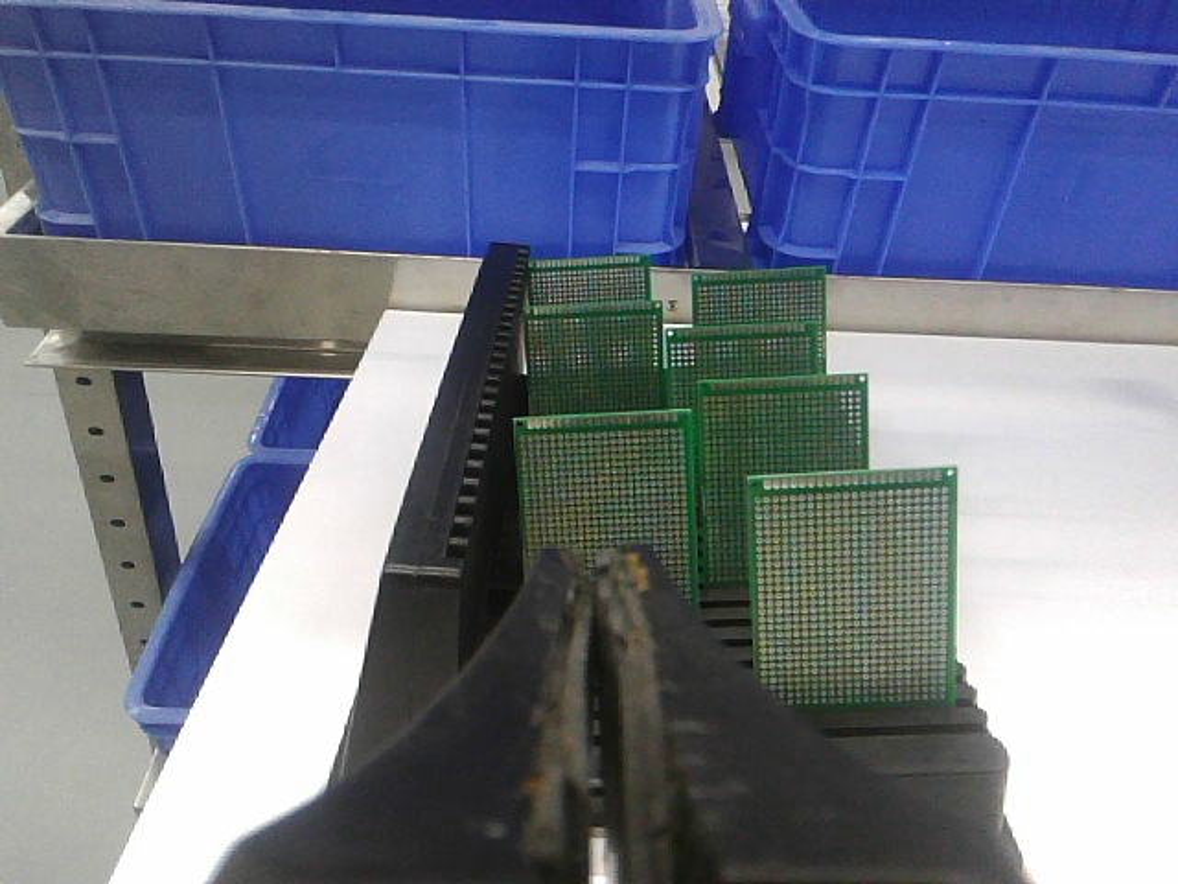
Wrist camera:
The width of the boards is 0.061m.
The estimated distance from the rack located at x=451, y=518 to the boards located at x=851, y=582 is 0.121m.
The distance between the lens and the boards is 0.272m.
